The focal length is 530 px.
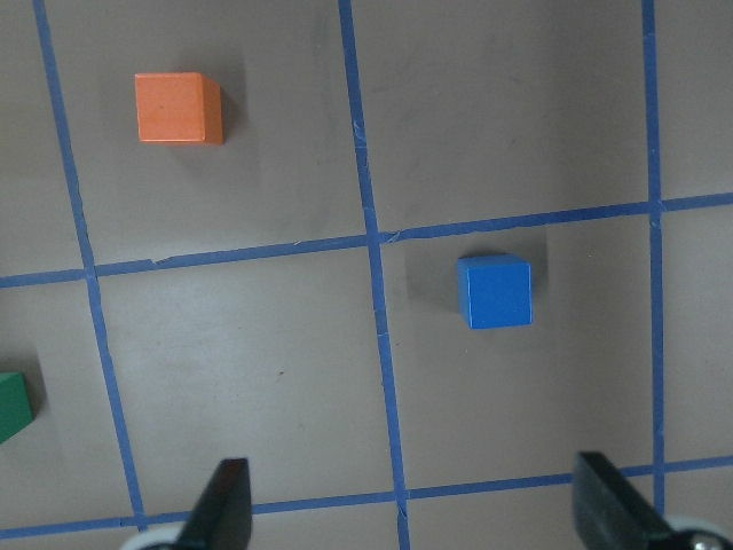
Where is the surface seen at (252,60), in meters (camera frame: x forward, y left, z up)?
(0.425, 0.097, 0.170)

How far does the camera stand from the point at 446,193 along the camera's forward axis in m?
0.441

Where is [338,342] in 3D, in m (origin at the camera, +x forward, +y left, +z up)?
(0.464, 0.031, -0.062)

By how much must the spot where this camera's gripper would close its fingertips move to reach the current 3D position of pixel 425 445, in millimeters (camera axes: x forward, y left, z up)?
(320, -36, -97)

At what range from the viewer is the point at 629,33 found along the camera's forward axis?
41.8 cm

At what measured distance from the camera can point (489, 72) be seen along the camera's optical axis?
1.393 feet

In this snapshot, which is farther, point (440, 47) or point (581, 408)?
point (581, 408)

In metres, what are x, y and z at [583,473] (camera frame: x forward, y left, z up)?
(0.137, -0.055, -0.053)

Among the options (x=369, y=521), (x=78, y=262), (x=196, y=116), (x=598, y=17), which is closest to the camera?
(x=196, y=116)

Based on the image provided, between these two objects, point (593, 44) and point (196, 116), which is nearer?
point (196, 116)

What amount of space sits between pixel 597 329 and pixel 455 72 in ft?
0.815

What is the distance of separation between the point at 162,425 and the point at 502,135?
39.1 centimetres

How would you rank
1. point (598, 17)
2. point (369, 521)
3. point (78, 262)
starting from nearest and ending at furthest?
point (598, 17) < point (78, 262) < point (369, 521)

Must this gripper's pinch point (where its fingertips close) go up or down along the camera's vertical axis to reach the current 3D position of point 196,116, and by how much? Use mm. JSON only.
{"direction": "up", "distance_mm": 174}

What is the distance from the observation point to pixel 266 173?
440 mm

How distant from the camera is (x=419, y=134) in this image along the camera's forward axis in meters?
0.433

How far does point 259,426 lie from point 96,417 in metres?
0.148

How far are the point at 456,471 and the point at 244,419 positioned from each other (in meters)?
0.198

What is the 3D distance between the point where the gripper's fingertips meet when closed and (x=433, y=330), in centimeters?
30.4

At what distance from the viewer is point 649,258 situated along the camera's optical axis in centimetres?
44.8

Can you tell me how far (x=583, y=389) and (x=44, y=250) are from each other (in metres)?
0.485

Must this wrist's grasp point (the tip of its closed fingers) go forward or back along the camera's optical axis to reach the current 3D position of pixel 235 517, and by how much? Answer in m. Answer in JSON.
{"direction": "back", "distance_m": 0.031}

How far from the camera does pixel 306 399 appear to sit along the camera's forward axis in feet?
1.553

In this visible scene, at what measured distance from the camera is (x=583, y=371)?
0.466m

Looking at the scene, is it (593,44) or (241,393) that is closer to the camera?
(593,44)

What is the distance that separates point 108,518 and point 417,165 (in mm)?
433

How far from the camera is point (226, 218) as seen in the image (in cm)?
44.7
